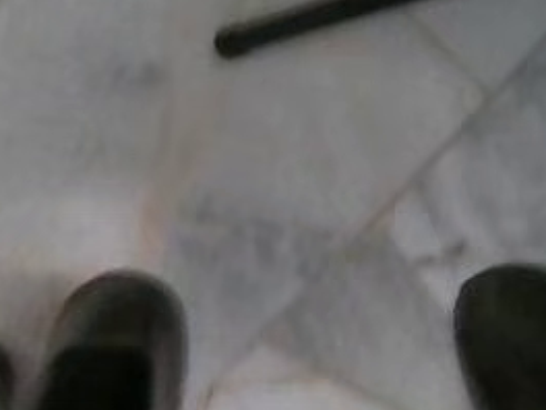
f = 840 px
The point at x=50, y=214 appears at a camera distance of 61 cm.
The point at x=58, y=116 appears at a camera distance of 62 cm.
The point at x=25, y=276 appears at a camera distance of 61 cm.
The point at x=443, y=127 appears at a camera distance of 68 cm.
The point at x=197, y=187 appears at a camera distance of 64 cm.
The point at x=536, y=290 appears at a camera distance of 9 cm.
